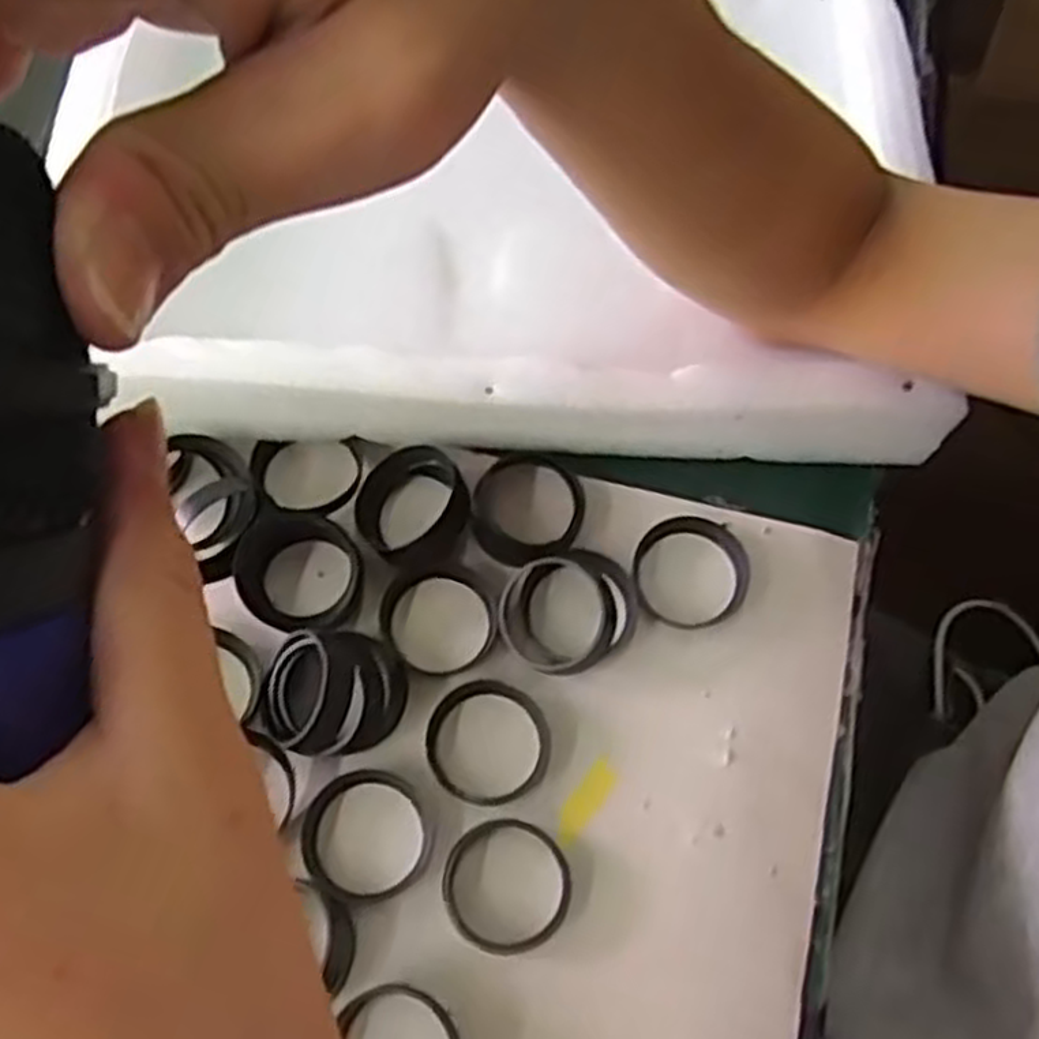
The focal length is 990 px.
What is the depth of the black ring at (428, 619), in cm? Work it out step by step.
Opposite edges: (378, 619), (497, 619)
Actual size ≈ 4.5 cm
Apparent size = 497 - 378 = 119 px
Distance from the camera = focal length × actual size / apparent size = 990 × 4.5 / 119 = 37.4 cm
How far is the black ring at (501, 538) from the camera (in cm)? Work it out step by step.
Opposite edges: (521, 453), (521, 568)
Actual size ≈ 4.5 cm
Apparent size = 568 - 453 = 115 px
Distance from the camera = focal length × actual size / apparent size = 990 × 4.5 / 115 = 38.7 cm
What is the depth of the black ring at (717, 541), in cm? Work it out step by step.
Opposite edges: (631, 572), (750, 572)
Actual size ≈ 4.6 cm
Apparent size = 750 - 631 = 119 px
Distance from the camera = focal length × actual size / apparent size = 990 × 4.6 / 119 = 38.3 cm
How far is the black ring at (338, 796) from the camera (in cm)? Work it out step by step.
Opposite edges: (365, 769), (365, 904)
Actual size ≈ 4.7 cm
Apparent size = 904 - 769 = 135 px
Distance from the camera = focal length × actual size / apparent size = 990 × 4.7 / 135 = 34.5 cm
